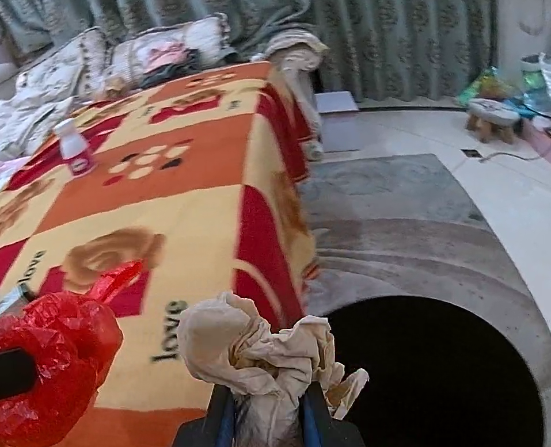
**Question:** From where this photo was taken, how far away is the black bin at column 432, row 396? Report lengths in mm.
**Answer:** 280 millimetres

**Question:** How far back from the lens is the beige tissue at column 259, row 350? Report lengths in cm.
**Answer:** 10.2 centimetres

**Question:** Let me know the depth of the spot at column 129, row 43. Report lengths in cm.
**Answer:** 160.8 centimetres

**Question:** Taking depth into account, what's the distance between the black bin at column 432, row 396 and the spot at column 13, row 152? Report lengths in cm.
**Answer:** 178.9 centimetres

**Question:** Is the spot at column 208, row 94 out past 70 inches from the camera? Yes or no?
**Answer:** No

